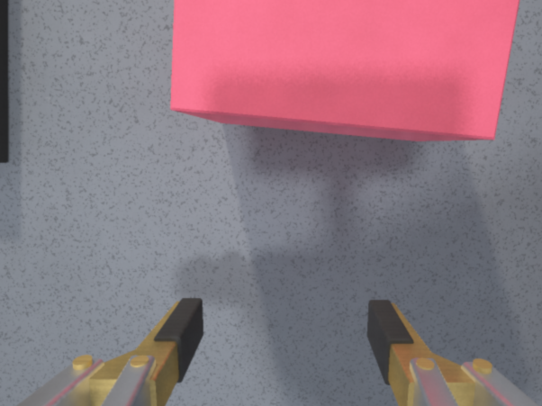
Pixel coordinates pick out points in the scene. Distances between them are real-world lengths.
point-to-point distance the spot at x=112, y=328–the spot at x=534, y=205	26.8 centimetres
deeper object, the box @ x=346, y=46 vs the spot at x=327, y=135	the spot at x=327, y=135
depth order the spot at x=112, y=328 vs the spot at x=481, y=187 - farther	the spot at x=112, y=328
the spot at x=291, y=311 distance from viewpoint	22.9 centimetres
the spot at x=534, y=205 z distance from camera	20.7 centimetres
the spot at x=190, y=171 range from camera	21.9 centimetres
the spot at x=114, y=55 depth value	21.2 centimetres
